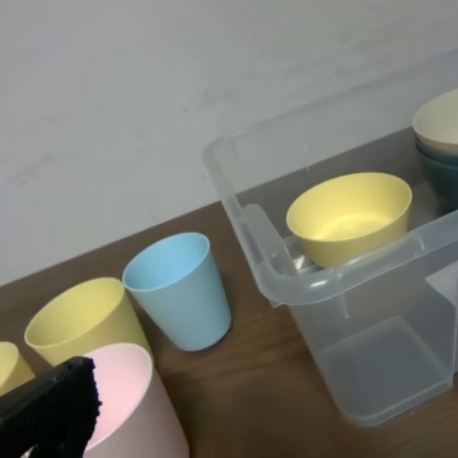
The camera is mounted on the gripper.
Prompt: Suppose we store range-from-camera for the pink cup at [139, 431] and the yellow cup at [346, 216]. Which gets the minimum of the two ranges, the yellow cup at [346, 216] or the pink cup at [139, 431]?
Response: the pink cup

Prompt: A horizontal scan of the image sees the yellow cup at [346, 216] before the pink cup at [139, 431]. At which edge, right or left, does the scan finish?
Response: left

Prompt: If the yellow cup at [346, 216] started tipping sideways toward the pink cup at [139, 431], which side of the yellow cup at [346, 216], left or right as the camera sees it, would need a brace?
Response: left

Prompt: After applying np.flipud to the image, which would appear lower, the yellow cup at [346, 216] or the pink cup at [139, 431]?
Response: the yellow cup

